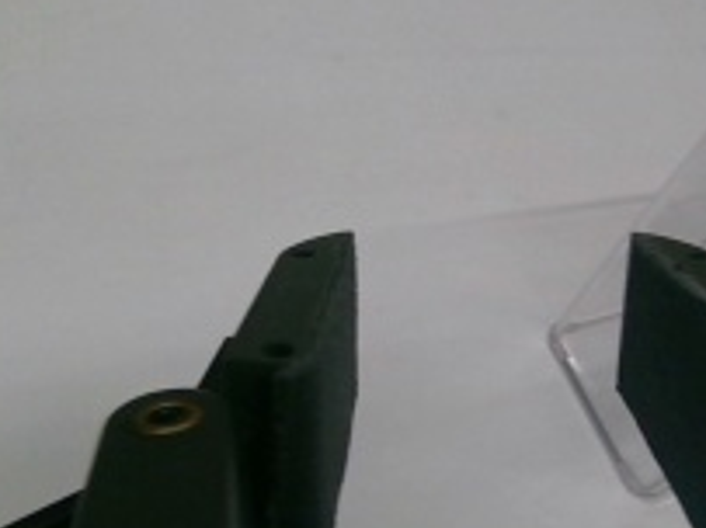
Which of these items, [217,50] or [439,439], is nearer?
[439,439]

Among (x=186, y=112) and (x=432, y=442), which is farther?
(x=186, y=112)

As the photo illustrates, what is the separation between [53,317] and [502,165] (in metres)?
0.16

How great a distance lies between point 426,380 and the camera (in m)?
0.21

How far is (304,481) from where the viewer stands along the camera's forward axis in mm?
80

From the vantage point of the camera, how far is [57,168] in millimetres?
226

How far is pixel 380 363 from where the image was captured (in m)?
0.21

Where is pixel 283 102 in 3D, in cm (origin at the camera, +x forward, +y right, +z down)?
(26.4, -2.3, -5.5)

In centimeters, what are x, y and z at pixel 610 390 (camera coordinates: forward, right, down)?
(21.8, 7.7, 3.8)

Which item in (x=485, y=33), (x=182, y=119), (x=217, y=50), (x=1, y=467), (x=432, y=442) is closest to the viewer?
(x=1, y=467)

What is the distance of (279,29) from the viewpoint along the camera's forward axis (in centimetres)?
28.7

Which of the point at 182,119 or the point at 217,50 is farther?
the point at 217,50

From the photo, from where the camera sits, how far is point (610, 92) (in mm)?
316

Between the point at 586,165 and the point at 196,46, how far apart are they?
0.15 metres

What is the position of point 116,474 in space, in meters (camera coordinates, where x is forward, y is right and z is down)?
(0.067, -0.020, 0.018)

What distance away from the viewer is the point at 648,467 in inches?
8.08

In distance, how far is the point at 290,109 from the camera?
263 millimetres

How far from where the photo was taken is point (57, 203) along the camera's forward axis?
0.22m

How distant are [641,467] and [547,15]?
217 millimetres

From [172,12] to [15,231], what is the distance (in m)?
0.11

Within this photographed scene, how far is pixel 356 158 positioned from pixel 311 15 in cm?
7.3

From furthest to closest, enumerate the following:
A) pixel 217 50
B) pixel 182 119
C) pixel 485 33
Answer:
1. pixel 485 33
2. pixel 217 50
3. pixel 182 119
